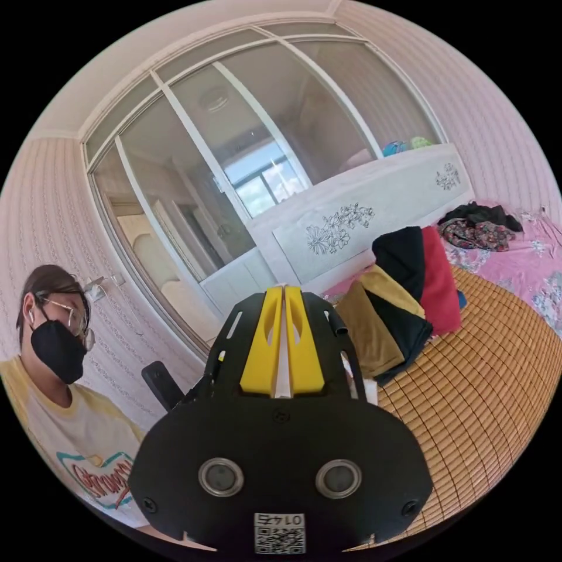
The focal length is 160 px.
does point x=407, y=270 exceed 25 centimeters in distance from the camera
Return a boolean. True
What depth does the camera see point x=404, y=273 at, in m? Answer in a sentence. The z-distance from the camera to point x=404, y=273 is 0.377 meters.
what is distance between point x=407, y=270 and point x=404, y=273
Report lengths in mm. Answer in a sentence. In the real scene, point x=407, y=270 and point x=404, y=273 are separated by 14 millimeters, point to point.
